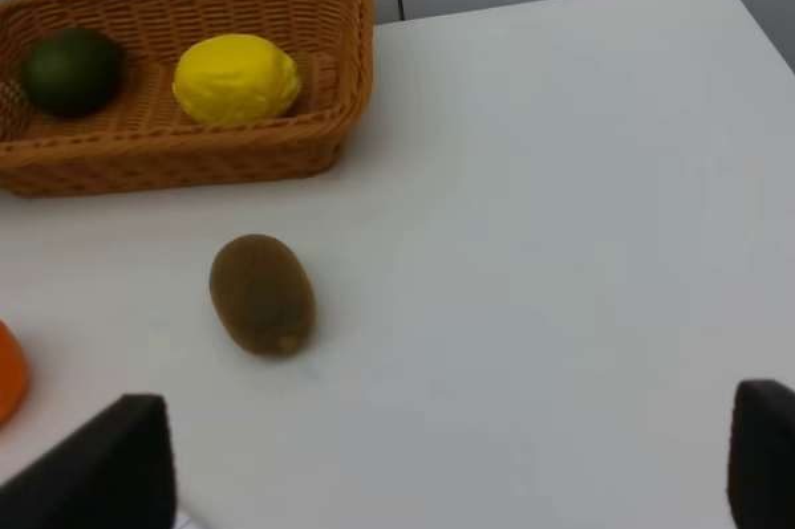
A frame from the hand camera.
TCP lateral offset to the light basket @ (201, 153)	left by 14.2 centimetres
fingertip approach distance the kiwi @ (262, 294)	28.6 centimetres
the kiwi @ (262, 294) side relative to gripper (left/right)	left
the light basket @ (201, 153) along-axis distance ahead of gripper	38.4 centimetres
